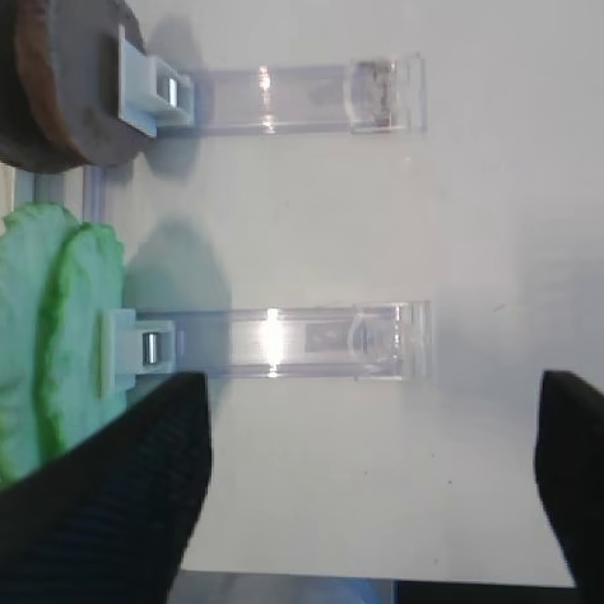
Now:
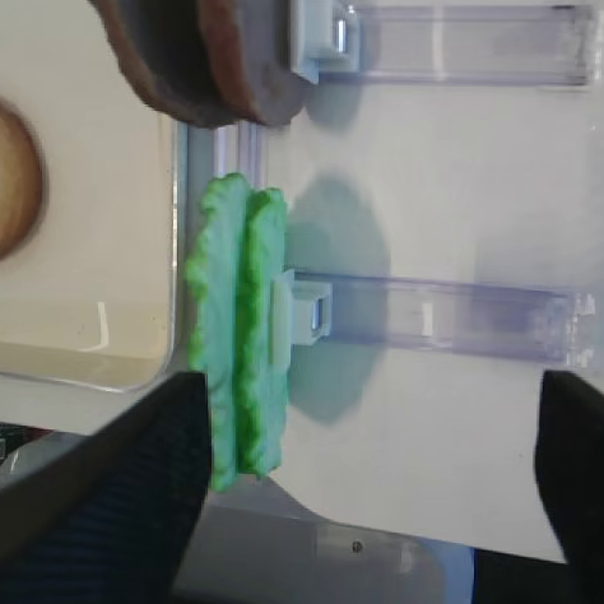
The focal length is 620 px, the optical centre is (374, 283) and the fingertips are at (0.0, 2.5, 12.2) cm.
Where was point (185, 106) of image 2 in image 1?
[11, 148]
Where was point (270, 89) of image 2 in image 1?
[93, 130]
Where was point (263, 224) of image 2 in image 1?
[81, 250]
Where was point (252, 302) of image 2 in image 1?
[55, 311]
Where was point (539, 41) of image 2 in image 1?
[349, 92]
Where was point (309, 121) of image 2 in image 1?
[151, 172]
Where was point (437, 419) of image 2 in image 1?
[283, 446]
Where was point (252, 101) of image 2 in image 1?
[69, 136]
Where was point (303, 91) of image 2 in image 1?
[139, 141]
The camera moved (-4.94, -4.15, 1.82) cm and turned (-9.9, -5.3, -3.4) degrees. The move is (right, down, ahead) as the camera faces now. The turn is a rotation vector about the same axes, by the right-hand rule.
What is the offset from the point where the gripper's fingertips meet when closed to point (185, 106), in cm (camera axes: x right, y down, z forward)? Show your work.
Same point in image 1: (11, 148)
Lens distortion: small
With the camera's turn undone = (11, 148) rotated by (9.9, 5.3, 3.4) degrees = (78, 20)
Shift in x = 78 - 185 = -107 px
Pixels from centre = 78 - 374 = -296 px
Depth = (focal length × move right - pixels from centre × move ahead) / shift = (620 × (-4.94) - (-296) × 1.82) / (-107) = (-3062.8 - (-538.72)) / (-107) = -2524.08 / (-107) = 23.6 cm
Right of the camera = (x - centre x) × depth / focal length = (185 - 374) × 23.6 / 620 = -7.2 cm
Down from the camera = (y - centre y) × depth / focal length = (106 - 283) × 23.6 / 620 = -6.7 cm
Offset = (right, down, depth) - fingertips = (-7.2, -6.7, 23.6) - (0.0, 2.5, 12.2) = (-7.2, -9.2, 11.4) cm
Between the fingers? no
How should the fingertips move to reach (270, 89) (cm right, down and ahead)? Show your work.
Same point in image 1: (93, 130)
Lens distortion: small
With the camera's turn undone = (93, 130) rotated by (9.9, 5.3, 3.4) degrees = (158, 3)
Shift in x = 158 - 270 = -112 px
Pixels from centre = 158 - 374 = -216 px
Depth = (focal length × move right - pixels from centre × move ahead) / shift = (620 × (-4.94) - (-216) × 1.82) / (-112) = (-3062.8 - (-393.12)) / (-112) = -2669.68 / (-112) = 23.8 cm
Right of the camera = (x - centre x) × depth / focal length = (270 - 374) × 23.8 / 620 = -4.0 cm
Down from the camera = (y - centre y) × depth / focal length = (89 - 283) × 23.8 / 620 = -7.4 cm
Offset = (right, down, depth) - fingertips = (-4.0, -7.4, 23.8) - (0.0, 2.5, 12.2) = (-4.0, -9.9, 11.6) cm
Between the fingers? no
